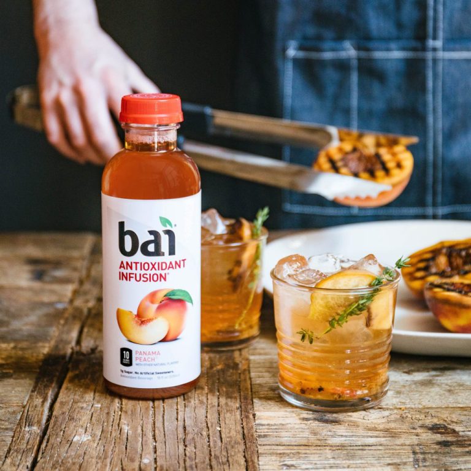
Is the separation between the grilled peach half seen at <370, 166> and the camera under 200 cm?
Answer:
Yep.
Where along the depth axis is the bottle seen at <150, 255>, counting from the camera?
Answer:
Roughly 68.0 cm from the viewpoint.
Range to the spot at pixel <349, 335>?
Answer:
The spot at pixel <349, 335> sits about 67.9 cm away.
